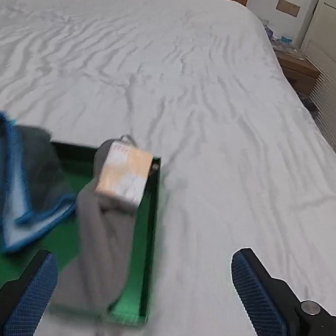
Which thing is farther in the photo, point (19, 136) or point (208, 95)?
point (208, 95)

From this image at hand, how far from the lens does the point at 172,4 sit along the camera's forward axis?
0.869 metres

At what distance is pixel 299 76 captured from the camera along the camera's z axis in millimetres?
1276

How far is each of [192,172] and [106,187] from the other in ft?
0.439

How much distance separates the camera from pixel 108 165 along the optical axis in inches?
10.82

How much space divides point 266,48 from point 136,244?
30.28 inches

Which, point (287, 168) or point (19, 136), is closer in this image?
point (19, 136)

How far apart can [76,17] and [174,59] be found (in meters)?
0.411

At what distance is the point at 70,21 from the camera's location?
2.414 ft

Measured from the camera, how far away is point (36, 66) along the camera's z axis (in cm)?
49.7

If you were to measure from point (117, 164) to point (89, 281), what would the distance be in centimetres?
11.9

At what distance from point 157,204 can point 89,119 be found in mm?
191

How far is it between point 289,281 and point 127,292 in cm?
17.6

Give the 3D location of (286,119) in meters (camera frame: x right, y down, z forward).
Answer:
(0.240, -0.098, 0.521)

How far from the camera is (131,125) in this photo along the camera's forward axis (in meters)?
0.407

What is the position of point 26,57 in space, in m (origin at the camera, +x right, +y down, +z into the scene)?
(-0.308, -0.251, 0.525)

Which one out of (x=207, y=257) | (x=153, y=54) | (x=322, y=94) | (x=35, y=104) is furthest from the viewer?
(x=322, y=94)

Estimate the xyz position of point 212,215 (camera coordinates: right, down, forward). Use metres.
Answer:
(0.052, 0.055, 0.317)

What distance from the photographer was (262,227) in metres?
0.318

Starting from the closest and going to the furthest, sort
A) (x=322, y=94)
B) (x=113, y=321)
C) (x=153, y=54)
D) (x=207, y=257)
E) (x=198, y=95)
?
(x=113, y=321) < (x=207, y=257) < (x=198, y=95) < (x=153, y=54) < (x=322, y=94)

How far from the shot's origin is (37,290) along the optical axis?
0.083m

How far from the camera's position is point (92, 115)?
16.02 inches

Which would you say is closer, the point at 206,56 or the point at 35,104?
the point at 35,104
